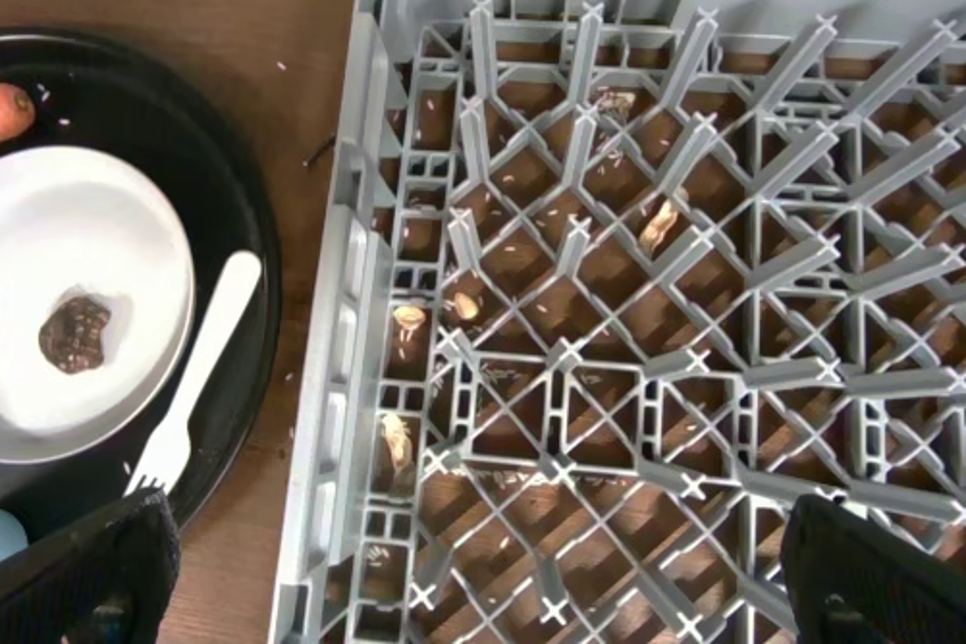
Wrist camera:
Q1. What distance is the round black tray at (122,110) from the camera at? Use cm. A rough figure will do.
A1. 40 centimeters.

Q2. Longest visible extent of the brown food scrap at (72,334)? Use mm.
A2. 44 millimeters.

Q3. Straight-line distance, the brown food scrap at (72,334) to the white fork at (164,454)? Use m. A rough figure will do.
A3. 0.09 meters.

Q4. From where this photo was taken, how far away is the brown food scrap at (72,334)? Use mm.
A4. 356 millimeters.

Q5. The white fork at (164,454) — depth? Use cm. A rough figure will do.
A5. 35 centimeters.

